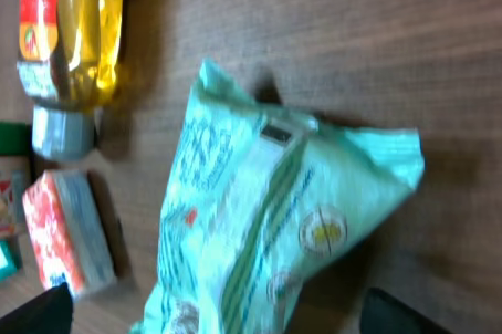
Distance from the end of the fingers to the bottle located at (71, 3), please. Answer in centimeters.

Looks like 14 cm.

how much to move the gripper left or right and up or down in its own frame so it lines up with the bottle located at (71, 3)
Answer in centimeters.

It's 7 cm left and 7 cm up.

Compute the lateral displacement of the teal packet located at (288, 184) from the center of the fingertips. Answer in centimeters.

Approximately 2 cm right.

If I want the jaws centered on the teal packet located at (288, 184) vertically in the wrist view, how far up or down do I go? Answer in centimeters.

Jog 3 cm up.

